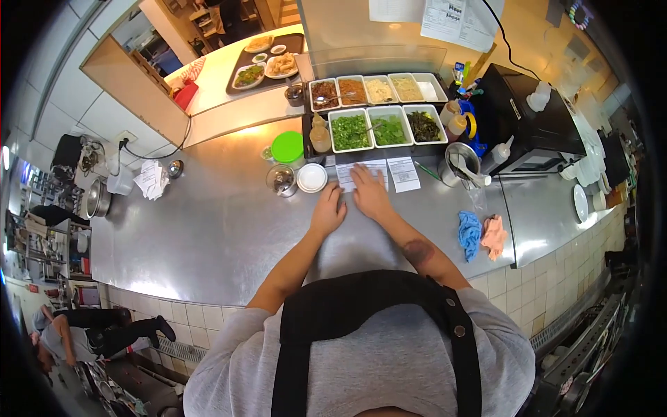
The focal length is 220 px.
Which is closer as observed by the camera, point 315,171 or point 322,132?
point 322,132

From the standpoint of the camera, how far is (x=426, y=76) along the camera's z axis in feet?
1.931

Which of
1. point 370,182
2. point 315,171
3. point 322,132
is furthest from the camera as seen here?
point 315,171

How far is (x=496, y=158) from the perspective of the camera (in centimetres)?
45.5

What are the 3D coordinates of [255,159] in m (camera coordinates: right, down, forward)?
(-0.233, -0.165, 0.679)

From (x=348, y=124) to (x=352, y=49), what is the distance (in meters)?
0.261

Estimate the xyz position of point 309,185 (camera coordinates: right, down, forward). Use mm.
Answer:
(-44, -66, 604)

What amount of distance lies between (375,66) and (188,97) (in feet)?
2.914

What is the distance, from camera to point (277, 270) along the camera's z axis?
40.9 centimetres

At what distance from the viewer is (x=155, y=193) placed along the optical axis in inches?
26.07

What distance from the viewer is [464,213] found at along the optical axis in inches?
21.26

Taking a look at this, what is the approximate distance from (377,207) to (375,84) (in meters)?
0.412

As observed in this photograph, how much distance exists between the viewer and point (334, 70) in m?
0.616

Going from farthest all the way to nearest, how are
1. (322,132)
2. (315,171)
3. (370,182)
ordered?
(315,171)
(370,182)
(322,132)

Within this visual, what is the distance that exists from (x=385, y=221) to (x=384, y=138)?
24.6 cm

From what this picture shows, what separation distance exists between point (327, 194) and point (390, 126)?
11.12 inches

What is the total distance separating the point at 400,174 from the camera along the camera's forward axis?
1.972 ft

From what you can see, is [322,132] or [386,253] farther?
[386,253]

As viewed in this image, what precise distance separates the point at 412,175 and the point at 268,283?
492mm

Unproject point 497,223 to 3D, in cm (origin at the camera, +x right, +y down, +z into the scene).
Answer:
(52.1, 4.3, 49.8)

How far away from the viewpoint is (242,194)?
25.90 inches

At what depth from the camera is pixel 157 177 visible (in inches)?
25.34
